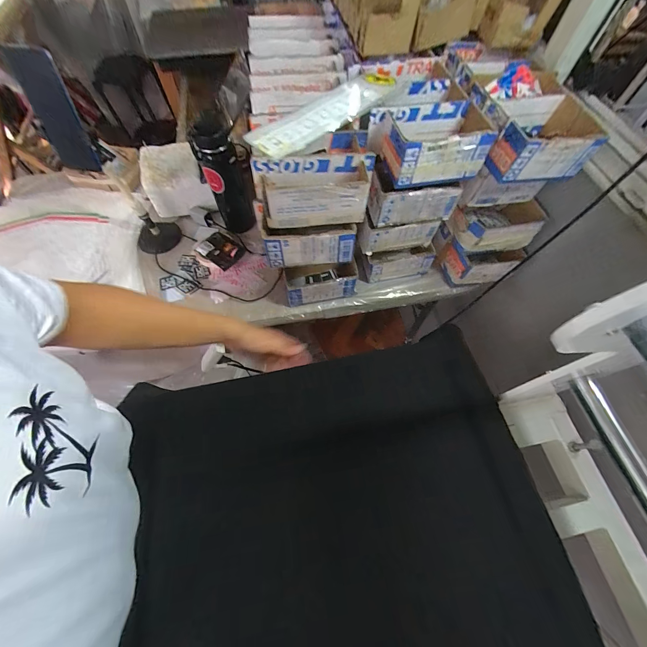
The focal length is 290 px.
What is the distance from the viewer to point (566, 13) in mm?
518

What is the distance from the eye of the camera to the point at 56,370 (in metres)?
0.253

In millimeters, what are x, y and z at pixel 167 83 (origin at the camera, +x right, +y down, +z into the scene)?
(-992, -1533, 1868)

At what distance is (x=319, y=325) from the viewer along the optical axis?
4.389 ft

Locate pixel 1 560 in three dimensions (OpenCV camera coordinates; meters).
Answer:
(-0.187, 0.138, 0.170)

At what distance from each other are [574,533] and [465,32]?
0.919 meters

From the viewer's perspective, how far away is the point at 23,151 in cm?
167.1

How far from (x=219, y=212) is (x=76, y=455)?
699 mm

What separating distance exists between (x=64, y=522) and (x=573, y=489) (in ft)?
2.327

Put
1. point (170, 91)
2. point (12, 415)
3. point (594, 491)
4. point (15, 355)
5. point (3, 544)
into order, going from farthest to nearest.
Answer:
point (170, 91) → point (594, 491) → point (15, 355) → point (12, 415) → point (3, 544)

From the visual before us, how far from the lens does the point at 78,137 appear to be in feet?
1.697

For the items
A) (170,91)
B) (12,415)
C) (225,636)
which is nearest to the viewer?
(12,415)

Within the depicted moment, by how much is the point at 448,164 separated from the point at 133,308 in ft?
1.739

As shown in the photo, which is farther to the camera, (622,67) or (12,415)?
(622,67)

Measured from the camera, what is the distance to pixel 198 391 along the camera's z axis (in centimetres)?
46.7

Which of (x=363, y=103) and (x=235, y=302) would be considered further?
(x=235, y=302)

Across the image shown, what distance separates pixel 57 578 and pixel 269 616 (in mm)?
266

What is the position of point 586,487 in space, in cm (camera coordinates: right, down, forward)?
(45.9, 28.7, 51.2)

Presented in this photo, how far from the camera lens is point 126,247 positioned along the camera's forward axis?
78.2 cm

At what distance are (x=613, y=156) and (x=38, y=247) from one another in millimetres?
1280

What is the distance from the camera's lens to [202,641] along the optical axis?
33.8cm

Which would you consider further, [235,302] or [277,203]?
[235,302]

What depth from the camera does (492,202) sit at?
0.600 m
